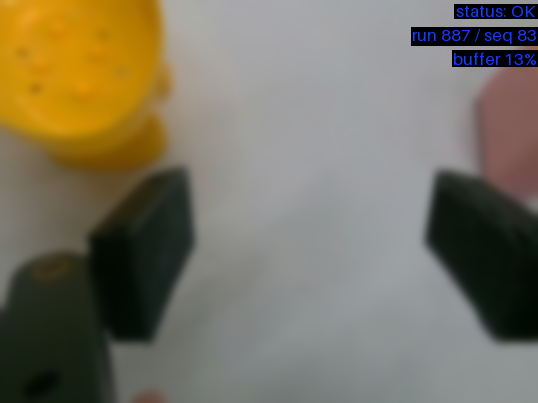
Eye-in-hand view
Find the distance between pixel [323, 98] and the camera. 19.8 centimetres
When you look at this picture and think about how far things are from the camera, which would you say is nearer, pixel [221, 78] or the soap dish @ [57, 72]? the soap dish @ [57, 72]
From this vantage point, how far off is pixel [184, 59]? 19.5 centimetres
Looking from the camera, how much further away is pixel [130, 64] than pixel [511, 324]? 8.2 centimetres
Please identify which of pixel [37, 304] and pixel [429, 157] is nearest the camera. pixel [37, 304]
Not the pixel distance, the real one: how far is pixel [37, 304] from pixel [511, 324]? 9.2 centimetres
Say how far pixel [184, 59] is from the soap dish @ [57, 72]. 6.5 centimetres
